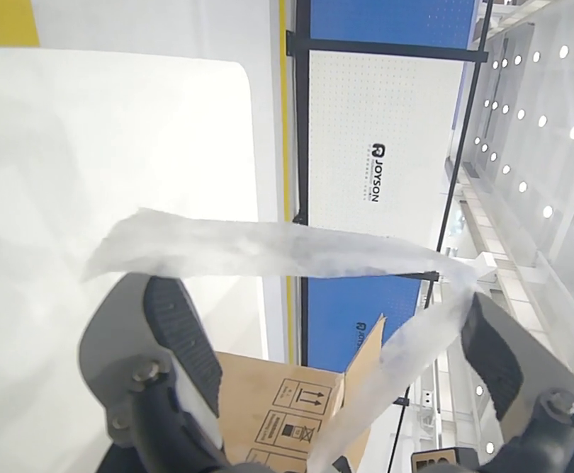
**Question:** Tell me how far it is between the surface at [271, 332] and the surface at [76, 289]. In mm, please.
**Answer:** 2364

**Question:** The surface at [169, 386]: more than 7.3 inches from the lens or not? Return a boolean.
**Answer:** false

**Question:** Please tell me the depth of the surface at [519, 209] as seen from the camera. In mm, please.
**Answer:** 5582

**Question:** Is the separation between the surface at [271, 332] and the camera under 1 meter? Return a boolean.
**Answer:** false

